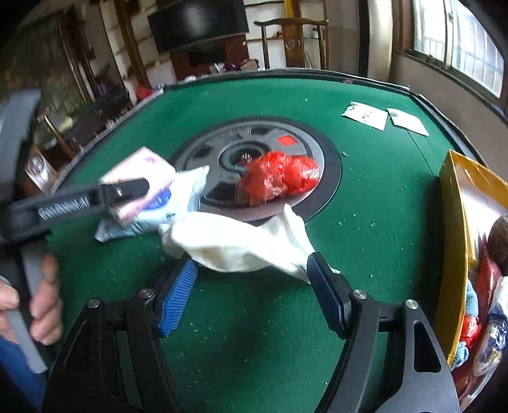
Question: Would the tissue pack appear on the right or left if this photo were shown unmirrored?
Answer: left

Question: From which side should air be blown at the tissue pack to move it toward the photo's middle, right or left?
Answer: left

